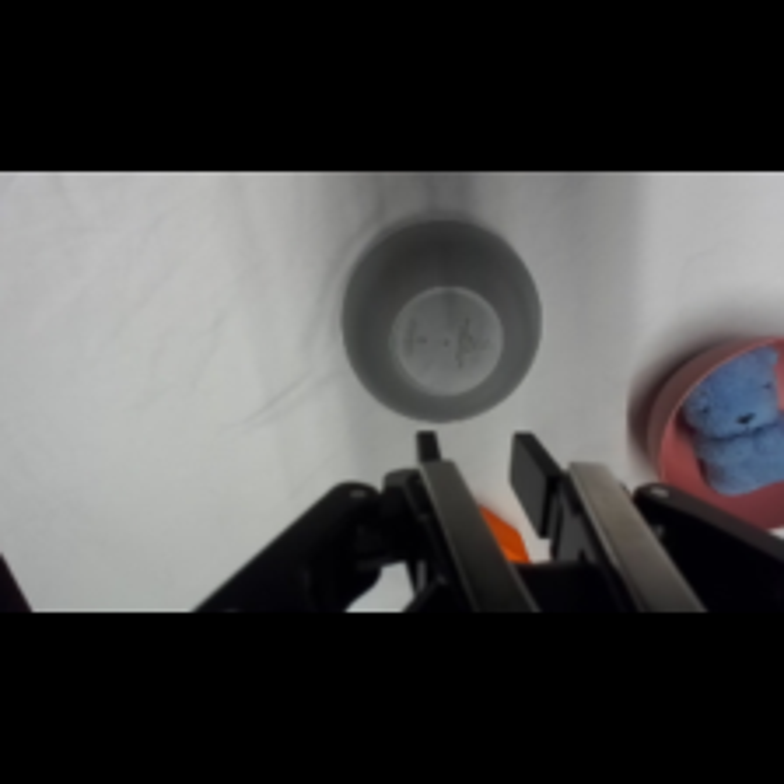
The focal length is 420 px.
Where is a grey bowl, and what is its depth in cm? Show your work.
Pixel: (439, 320)
Opposite edges: (442, 222), (442, 421)
Size in the image = 421 − 222 = 199 px
True size ≈ 16.7 cm
Depth = focal length × true size / size in the image = 420 × 16.7 / 199 = 35.2 cm
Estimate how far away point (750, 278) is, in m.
0.364
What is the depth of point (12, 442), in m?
0.425
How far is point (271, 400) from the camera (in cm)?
40.7
